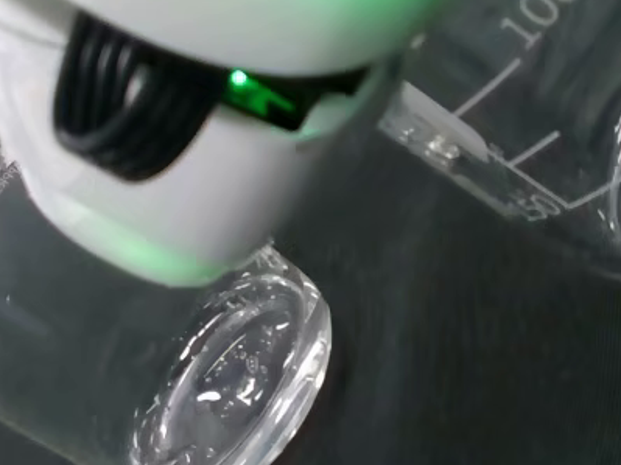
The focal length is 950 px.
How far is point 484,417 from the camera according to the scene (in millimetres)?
160

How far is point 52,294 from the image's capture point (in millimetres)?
191

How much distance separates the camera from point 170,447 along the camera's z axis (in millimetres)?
213

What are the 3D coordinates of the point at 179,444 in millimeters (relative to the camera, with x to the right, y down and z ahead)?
(-29, 48, 212)

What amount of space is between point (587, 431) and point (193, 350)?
10.8cm

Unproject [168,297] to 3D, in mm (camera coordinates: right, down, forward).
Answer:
(-32, 15, 215)

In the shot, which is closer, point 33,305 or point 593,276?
point 593,276

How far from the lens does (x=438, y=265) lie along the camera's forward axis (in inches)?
7.75

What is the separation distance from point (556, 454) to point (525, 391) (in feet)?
0.049

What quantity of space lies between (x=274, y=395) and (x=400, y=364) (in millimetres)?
33

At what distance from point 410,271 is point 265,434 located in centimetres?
4.6

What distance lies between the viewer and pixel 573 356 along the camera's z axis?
6.09 inches

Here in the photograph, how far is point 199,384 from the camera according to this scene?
22.0 centimetres

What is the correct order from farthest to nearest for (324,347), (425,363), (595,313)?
1. (324,347)
2. (425,363)
3. (595,313)

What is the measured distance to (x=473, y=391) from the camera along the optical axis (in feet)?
0.546

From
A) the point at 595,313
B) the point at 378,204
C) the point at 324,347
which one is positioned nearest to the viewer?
the point at 595,313

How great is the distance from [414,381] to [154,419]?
0.230 feet

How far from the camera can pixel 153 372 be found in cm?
21.8

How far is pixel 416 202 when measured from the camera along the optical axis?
218 mm

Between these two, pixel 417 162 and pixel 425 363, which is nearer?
pixel 425 363

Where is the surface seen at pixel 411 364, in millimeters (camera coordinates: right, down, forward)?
(20, 26, 182)

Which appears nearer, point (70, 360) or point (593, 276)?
point (593, 276)
